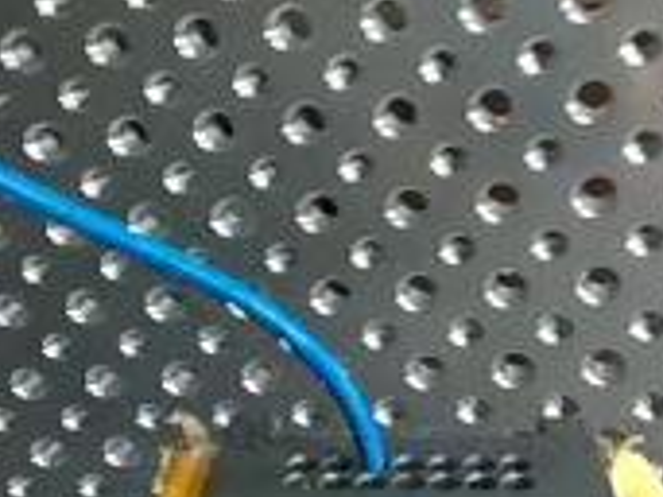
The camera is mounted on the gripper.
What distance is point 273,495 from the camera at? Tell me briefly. Along the camera's viewing axis, point 273,495 is 115 millimetres out.
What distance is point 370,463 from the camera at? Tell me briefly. Along the camera's viewing axis, point 370,463 is 120 millimetres out.
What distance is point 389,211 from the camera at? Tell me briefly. Along the camera's viewing axis, point 389,211 is 255 millimetres out.
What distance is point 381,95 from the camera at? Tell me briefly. Along the camera's viewing axis, point 381,95 is 245 millimetres out.
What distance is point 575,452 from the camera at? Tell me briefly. Along the camera's viewing axis, point 575,452 is 121 millimetres out.
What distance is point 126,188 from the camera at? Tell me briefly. Along the camera's viewing axis, point 126,188 is 266 millimetres out.
